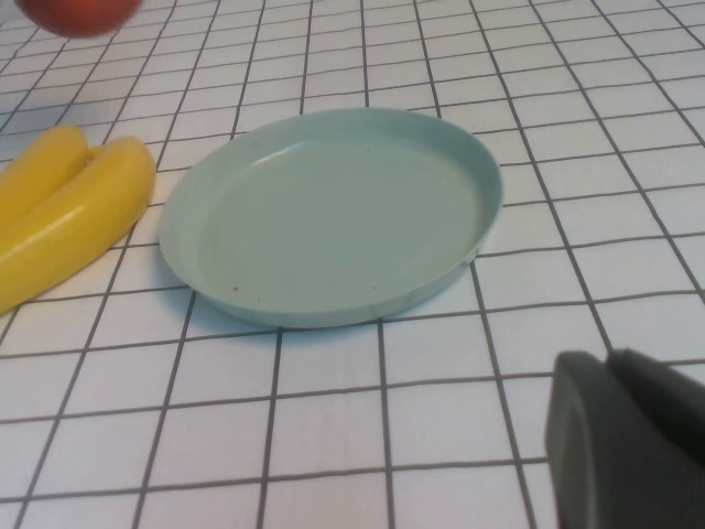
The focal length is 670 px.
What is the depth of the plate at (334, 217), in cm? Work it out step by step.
Physical size ≈ 19.1 cm
Opposite edges: (161, 248), (501, 188)
Size in the image = √((501 − 161)² + (248 − 188)²) = 345 px
Depth = focal length × physical size ÷ size in the image = 670 × 19.1 ÷ 345 = 37.1 cm
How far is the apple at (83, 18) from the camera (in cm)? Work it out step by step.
Physical size ≈ 5.3 cm
Opposite edges: (29, 18), (128, 18)
Size in the image = 128 − 29 = 99 px
Depth = focal length × physical size ÷ size in the image = 670 × 5.3 ÷ 99 = 35.9 cm
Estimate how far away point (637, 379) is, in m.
0.10
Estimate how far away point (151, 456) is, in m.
0.29
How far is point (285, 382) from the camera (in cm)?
31.1
